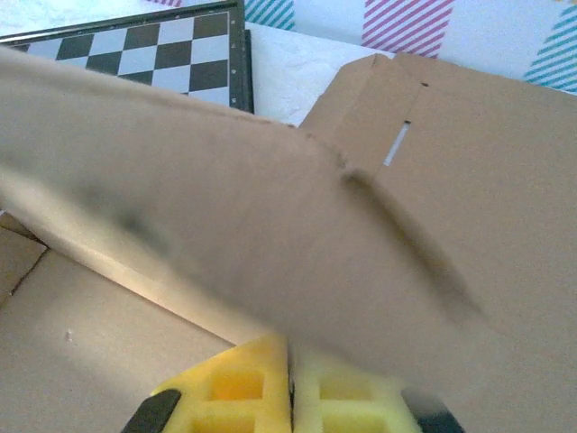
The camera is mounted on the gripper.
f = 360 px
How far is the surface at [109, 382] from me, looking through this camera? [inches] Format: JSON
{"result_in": 11}
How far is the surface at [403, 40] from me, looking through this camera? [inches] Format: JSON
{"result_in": 15}
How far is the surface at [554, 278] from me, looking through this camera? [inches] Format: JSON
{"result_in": 11}
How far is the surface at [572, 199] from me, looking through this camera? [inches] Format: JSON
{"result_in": 12}
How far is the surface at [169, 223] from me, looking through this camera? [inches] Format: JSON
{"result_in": 6}
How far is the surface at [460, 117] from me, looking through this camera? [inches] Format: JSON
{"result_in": 14}
